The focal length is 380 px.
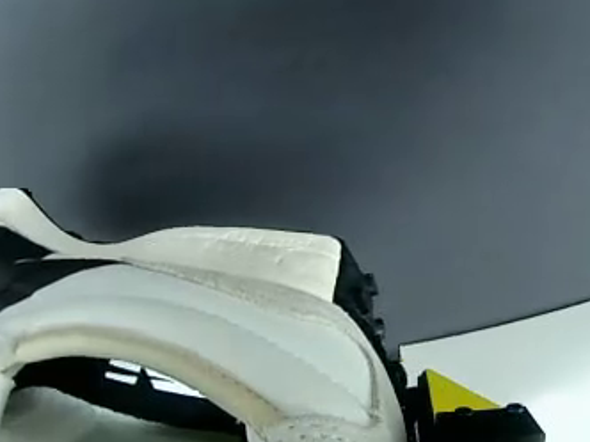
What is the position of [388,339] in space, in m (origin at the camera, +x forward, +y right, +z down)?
(0.381, 0.097, 0.129)

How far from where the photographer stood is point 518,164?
31.6cm

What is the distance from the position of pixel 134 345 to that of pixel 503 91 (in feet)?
1.167

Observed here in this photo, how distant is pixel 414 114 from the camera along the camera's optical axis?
32.1 cm

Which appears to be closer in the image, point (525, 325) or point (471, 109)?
point (471, 109)

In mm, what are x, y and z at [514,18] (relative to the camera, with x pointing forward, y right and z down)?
(280, 199, -203)

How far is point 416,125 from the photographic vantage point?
323 mm

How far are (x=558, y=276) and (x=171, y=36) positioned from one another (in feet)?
1.597

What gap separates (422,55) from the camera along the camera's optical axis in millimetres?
306

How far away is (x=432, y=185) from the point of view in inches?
13.18

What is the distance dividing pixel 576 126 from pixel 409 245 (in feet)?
0.716

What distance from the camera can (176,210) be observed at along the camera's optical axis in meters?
0.378

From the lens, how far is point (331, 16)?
0.310 meters

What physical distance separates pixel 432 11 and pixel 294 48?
0.438ft

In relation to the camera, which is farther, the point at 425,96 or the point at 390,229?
the point at 390,229

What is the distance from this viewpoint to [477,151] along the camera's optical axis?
1.049ft

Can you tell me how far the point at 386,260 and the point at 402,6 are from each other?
0.812 feet

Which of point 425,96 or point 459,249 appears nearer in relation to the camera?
point 425,96

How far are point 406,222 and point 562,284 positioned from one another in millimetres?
202

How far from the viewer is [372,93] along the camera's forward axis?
32.2 centimetres

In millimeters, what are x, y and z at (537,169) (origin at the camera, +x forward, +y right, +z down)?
(313, 237, -54)
